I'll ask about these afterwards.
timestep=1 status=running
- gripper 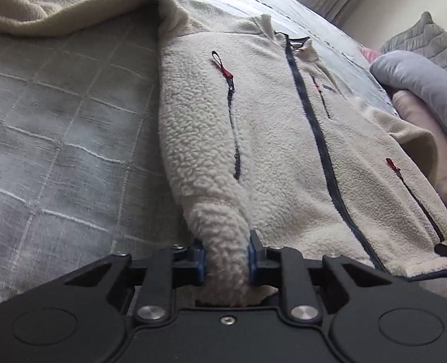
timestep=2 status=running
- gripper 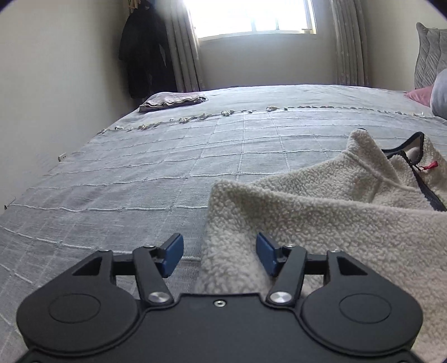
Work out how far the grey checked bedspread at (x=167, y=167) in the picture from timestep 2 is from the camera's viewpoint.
I'd estimate 0.334 m.
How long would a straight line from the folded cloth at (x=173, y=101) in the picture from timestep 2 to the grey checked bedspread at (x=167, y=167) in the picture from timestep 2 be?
approx 0.645 m
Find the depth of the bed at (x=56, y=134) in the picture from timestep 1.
It's about 0.203 m away.
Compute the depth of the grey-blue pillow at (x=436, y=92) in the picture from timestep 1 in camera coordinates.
Roughly 0.720 m.
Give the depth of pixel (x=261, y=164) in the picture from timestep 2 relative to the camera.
Around 0.295 m.
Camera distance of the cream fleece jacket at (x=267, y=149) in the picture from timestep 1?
Close to 0.297 m.
